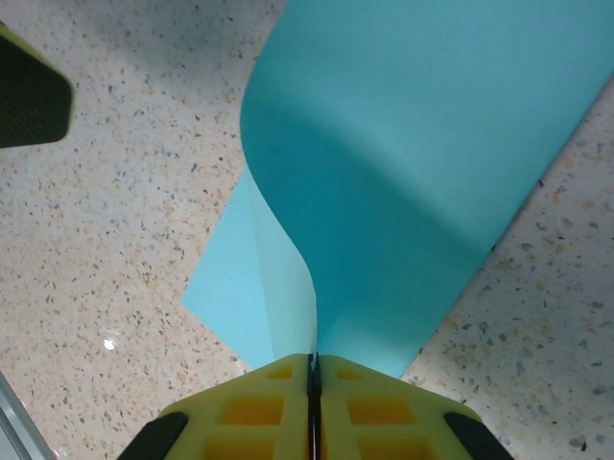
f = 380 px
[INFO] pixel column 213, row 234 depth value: 16.3 centimetres
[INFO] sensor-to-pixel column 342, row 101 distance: 13.7 centimetres
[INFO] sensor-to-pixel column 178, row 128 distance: 17.2 centimetres
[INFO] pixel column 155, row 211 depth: 17.8 centimetres
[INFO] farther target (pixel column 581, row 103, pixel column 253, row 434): pixel column 581, row 103
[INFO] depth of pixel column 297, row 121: 14.5 centimetres
